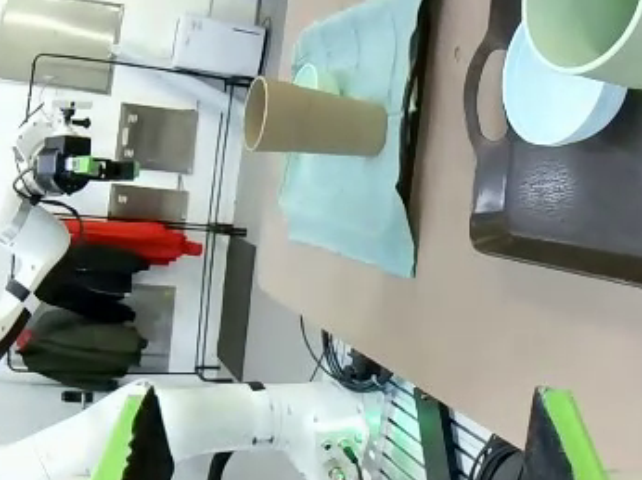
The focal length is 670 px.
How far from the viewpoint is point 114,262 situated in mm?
4032

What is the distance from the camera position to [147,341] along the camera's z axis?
430.7 cm

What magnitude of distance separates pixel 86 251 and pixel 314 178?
3309 millimetres

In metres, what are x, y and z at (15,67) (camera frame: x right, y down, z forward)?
(-1.834, -1.028, 3.670)

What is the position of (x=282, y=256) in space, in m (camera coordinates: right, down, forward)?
(-0.063, 0.028, 1.106)

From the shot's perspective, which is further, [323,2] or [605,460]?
[323,2]

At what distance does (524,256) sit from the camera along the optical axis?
1.696 feet

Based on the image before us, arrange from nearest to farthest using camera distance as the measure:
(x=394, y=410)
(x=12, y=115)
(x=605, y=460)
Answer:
(x=605, y=460) → (x=394, y=410) → (x=12, y=115)

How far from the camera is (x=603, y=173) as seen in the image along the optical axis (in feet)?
1.542

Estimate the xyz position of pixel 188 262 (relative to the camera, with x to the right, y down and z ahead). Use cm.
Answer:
(-88.5, 14.9, 442.9)

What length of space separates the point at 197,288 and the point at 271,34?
1.744 metres

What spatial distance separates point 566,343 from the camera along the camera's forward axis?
0.501 meters

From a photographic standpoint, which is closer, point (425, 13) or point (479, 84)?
point (479, 84)

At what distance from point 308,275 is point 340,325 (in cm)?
13.5

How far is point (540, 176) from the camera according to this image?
21.11 inches

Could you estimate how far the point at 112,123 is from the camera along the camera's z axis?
397.6 centimetres

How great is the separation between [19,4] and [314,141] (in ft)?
11.897

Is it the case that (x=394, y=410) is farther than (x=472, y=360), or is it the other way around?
(x=394, y=410)

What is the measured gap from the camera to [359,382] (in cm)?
107.2

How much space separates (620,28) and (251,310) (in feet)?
12.178

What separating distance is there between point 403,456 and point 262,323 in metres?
2.869

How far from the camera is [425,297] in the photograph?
0.699m

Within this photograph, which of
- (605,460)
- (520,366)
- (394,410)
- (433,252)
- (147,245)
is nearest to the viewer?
(605,460)
